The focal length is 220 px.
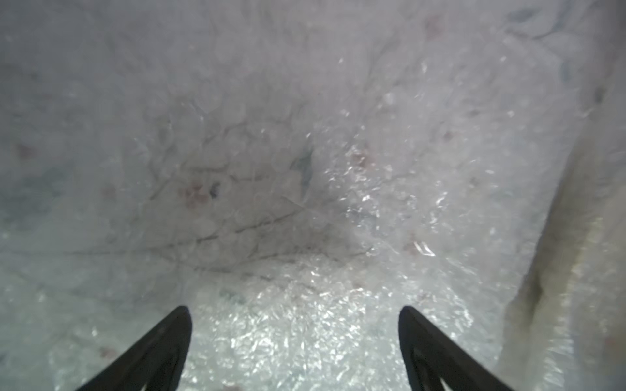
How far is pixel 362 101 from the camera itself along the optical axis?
0.350 ft

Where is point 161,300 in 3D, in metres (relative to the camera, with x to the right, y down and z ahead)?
(-0.062, 0.045, 0.098)

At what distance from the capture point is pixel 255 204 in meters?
0.102

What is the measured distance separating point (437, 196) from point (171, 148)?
136 millimetres

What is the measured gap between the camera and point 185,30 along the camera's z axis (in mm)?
87

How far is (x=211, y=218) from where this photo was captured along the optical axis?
0.324 ft

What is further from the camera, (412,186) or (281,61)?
(412,186)

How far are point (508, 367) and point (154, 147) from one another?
10.19 inches

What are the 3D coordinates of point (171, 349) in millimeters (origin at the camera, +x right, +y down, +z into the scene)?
(-40, 46, 68)

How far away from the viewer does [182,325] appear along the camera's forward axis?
78 mm

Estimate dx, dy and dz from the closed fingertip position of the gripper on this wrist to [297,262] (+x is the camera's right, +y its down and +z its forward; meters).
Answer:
(-0.002, -0.018, 0.014)

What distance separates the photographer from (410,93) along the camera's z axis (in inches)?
4.38

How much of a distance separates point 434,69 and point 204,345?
0.565 feet

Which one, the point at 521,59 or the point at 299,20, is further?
the point at 521,59

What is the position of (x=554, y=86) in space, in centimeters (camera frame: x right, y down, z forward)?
(15.1, -6.0, 13.0)

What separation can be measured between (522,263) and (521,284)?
0.57 inches

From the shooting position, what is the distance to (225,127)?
9.5 centimetres

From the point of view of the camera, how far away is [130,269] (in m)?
0.094

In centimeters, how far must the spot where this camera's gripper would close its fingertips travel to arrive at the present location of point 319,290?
2.1

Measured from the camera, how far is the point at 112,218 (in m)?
0.090

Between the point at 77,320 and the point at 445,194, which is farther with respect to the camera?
the point at 445,194

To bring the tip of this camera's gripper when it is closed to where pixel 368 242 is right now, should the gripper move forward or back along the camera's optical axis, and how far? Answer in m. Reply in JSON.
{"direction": "forward", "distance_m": 0.022}

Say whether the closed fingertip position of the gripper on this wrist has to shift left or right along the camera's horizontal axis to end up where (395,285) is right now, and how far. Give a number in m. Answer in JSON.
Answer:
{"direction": "right", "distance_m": 0.054}

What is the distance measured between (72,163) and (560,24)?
25.3 centimetres

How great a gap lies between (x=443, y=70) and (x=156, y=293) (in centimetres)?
17.3
